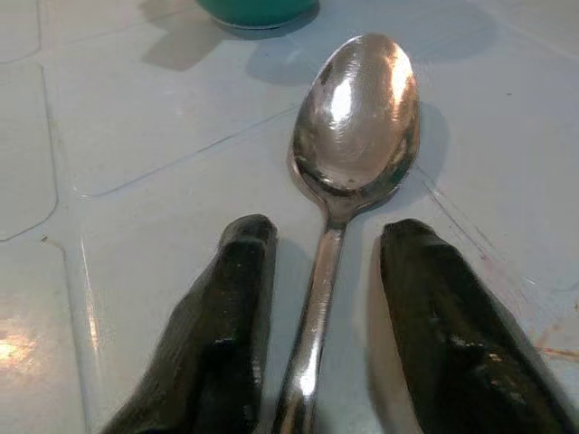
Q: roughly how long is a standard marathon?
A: about 42 km
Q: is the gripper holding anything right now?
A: no, its fingers are open
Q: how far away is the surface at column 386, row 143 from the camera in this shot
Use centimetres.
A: It's about 11.9 centimeters away.
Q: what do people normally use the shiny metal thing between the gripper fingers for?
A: eating or stirring food
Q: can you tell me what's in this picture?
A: a metal spoon lies on a pale, scuffed surface between two black gripper fingers, with part of a green object at the top edge.
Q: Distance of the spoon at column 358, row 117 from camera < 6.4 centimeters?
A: Nope
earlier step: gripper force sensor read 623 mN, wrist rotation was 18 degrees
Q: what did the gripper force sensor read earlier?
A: it read 623 mN.
